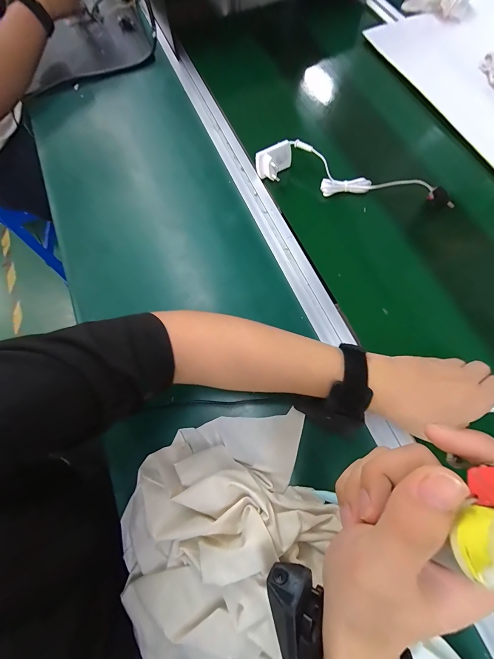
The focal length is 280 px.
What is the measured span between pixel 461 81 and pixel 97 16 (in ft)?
2.61

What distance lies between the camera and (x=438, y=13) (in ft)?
1.91

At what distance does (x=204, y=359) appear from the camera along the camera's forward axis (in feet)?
0.86

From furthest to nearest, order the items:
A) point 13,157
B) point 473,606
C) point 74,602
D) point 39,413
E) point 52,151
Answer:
point 13,157 → point 52,151 → point 74,602 → point 39,413 → point 473,606

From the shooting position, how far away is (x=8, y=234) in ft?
4.83

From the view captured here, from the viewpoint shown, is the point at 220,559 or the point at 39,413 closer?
the point at 39,413

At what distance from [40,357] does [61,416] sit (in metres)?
0.04

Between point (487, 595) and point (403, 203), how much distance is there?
0.60 metres

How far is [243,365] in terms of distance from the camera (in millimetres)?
266

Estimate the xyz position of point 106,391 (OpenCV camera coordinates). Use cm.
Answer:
(-11.2, 4.9, 22.0)

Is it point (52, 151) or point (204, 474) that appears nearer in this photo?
point (204, 474)

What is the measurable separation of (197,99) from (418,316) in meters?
0.57

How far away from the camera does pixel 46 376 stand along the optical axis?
19.2cm

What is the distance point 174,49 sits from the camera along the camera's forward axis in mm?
571

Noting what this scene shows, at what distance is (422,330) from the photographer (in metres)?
0.46

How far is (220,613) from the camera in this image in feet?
0.81

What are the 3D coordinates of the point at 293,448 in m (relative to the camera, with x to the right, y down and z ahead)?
(0.054, 0.138, 0.318)

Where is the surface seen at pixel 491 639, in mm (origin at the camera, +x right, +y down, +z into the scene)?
(231, 293, 261)

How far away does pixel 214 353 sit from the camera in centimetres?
25.9

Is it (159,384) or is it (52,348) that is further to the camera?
(159,384)

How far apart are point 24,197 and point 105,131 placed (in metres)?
0.50

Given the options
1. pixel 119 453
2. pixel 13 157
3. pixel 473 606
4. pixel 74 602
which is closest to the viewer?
pixel 473 606

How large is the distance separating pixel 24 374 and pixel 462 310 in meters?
0.56
